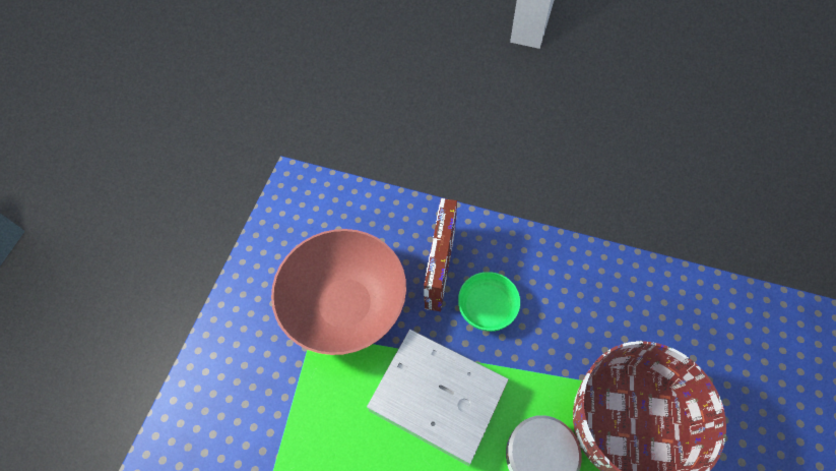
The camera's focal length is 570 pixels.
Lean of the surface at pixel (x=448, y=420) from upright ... 90 degrees
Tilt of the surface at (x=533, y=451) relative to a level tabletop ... 0 degrees
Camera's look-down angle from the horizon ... 63 degrees
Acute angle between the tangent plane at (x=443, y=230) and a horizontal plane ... 0 degrees
